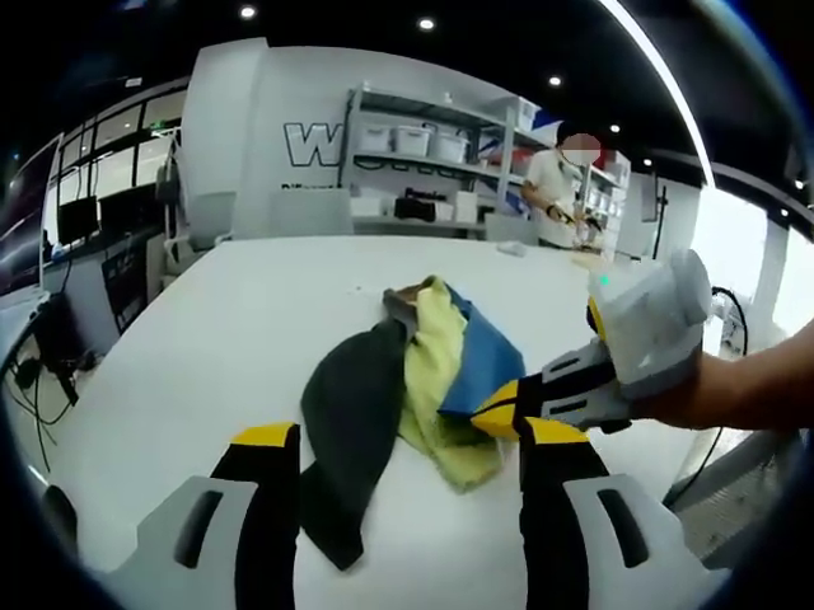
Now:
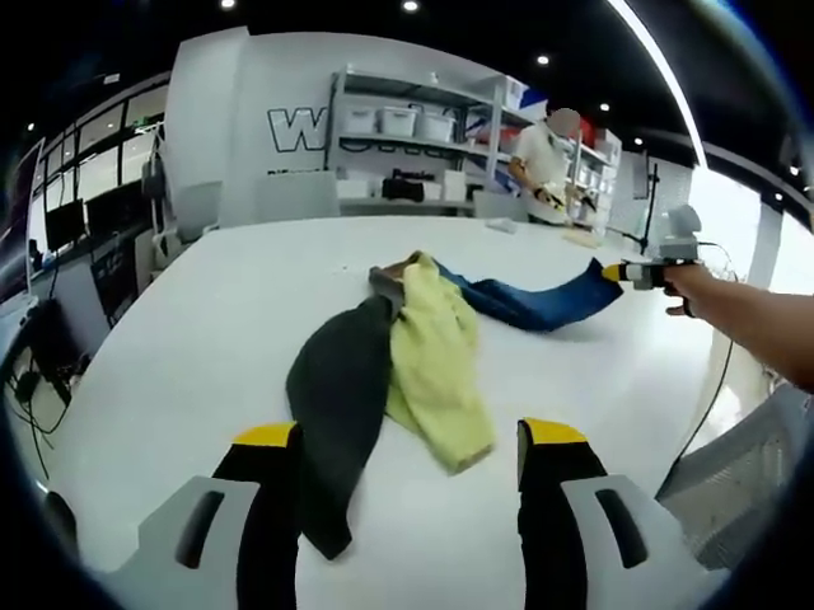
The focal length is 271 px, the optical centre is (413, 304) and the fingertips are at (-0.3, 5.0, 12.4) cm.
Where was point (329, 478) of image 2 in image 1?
[341, 491]
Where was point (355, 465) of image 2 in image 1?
[366, 482]
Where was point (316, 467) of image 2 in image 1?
[329, 482]
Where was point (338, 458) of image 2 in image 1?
[350, 475]
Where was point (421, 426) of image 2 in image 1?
[432, 448]
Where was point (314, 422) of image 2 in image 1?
[328, 440]
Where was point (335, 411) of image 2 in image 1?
[348, 431]
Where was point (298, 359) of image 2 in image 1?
[312, 378]
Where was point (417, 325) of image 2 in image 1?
[430, 350]
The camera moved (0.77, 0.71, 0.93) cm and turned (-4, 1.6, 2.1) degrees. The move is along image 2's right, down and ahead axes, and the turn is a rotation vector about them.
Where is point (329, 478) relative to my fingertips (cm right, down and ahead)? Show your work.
Match in image 1: (341, 491)
Lens distortion: too large to triangulate
Depth ≈ 14.8 cm
Right of the camera ≈ -5.6 cm
Down from the camera ≈ 11.6 cm
Offset = (right, down, depth) - fingertips = (-5.6, 11.6, 14.8) - (-0.3, 5.0, 12.4) = (-5.3, 6.6, 2.4) cm
If I closed now, would that point be between the fingertips? no
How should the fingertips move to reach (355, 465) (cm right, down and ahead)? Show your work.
Match in image 1: (366, 482)
Lens distortion: too large to triangulate
Depth ≈ 17.2 cm
Right of the camera ≈ -4.3 cm
Down from the camera ≈ 11.9 cm
Offset = (right, down, depth) - fingertips = (-4.3, 11.9, 17.2) - (-0.3, 5.0, 12.4) = (-4.0, 6.9, 4.8) cm
If I closed now, would that point be between the fingertips? no
